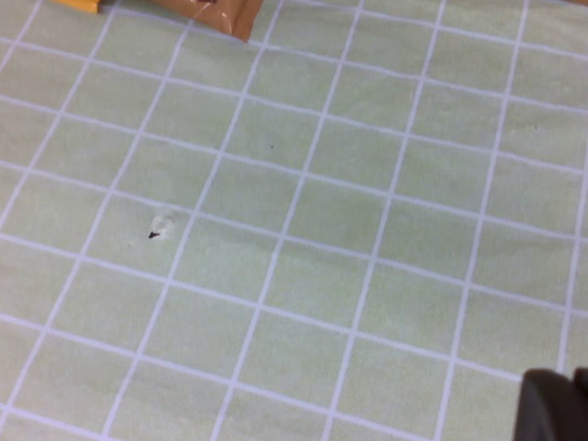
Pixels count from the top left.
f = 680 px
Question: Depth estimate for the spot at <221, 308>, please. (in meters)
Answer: 0.334

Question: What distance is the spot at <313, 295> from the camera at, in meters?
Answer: 0.336

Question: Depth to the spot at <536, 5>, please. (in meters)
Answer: 0.419

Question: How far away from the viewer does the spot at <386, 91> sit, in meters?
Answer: 0.392

